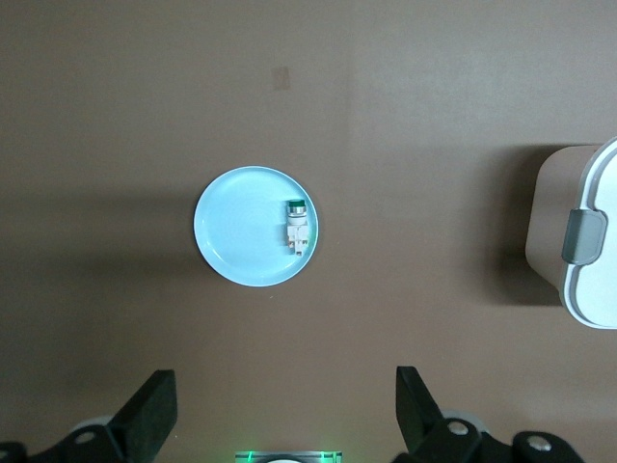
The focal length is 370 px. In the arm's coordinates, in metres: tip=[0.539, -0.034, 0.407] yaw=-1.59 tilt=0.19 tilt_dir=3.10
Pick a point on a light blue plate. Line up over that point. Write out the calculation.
Light blue plate: pixel (241, 211)
Where the gripper would land: (304, 203)
Gap right in the picture: about -0.097 m
Gap up in the picture: about -0.012 m
Picture right, in the arm's axes = (cos(yaw), sin(yaw)) = (cos(-1.59), sin(-1.59)) = (-0.019, -1.000)
Picture up, in the arm's axes = (-sin(yaw), cos(yaw)) = (1.000, -0.019)
Move = gap right * picture right + gap up * picture up = -0.097 * (-0.019, -1.000) + (-0.012) * (1.000, -0.019) = (-0.010, 0.097) m
Target = tip + move = (0.539, -0.034) + (-0.010, 0.097) = (0.529, 0.063) m
Distance to move = sqrt((-0.010)^2 + 0.097^2) = 0.098 m
Lined up before moving (within 0.02 m)? 0.098 >= 0.02, so no
